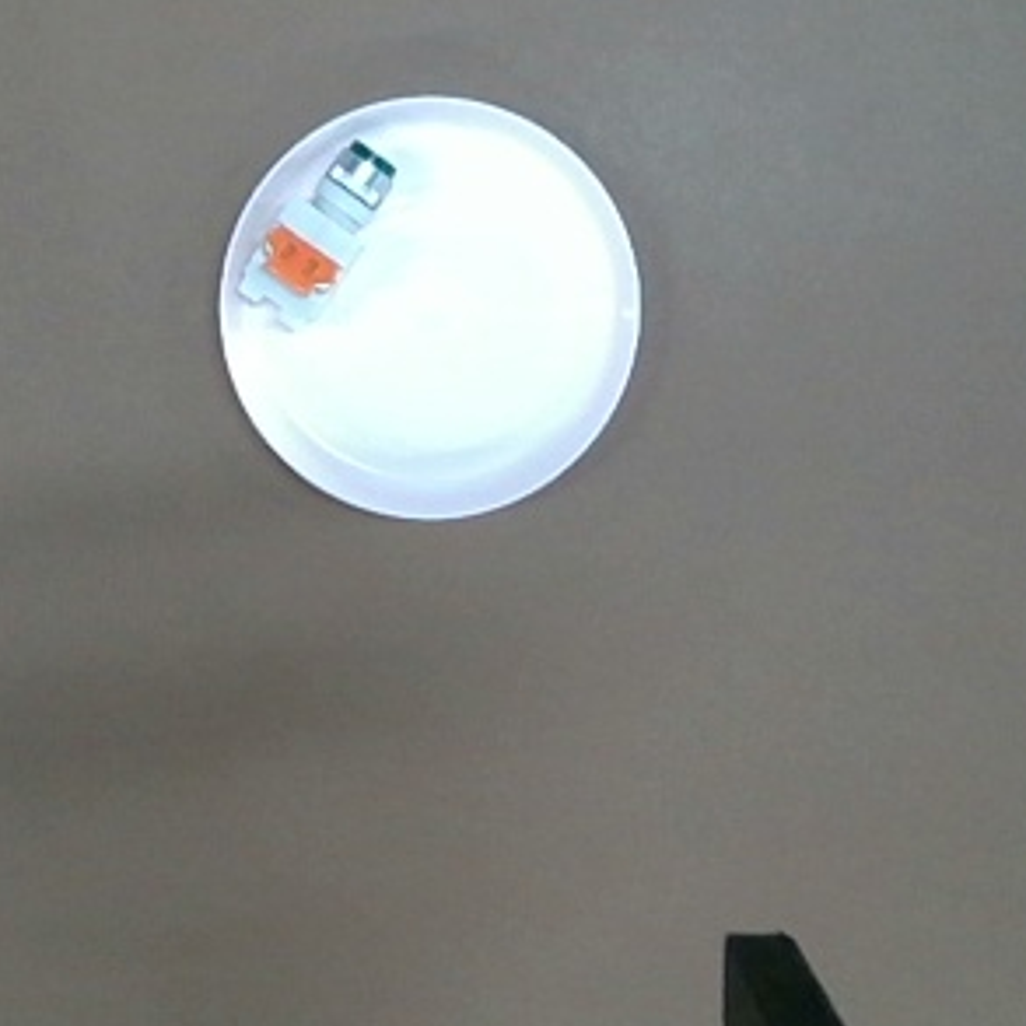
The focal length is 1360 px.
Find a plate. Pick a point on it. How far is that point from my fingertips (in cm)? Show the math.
Where the fingertips would meet: pixel (325, 964), depth ≈ 16.4 cm
Plate: pixel (477, 362), depth ≈ 60.9 cm
Ahead = object depth − fingertip depth = 60.9 − 16.4 = 44.5 cm
Right of the fingertips ≈ 3.9 cm
Down from the fingertips ≈ -10.9 cm
Total distance = √(ahead² + right² + down²) = √(44.5² + 3.9² + (-10.9)²) = 46.0 cm
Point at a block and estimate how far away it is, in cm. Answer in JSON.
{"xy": [320, 236], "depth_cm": 58.0}
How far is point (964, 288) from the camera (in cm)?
60.5
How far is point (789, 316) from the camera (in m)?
0.61
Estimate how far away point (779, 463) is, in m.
0.62
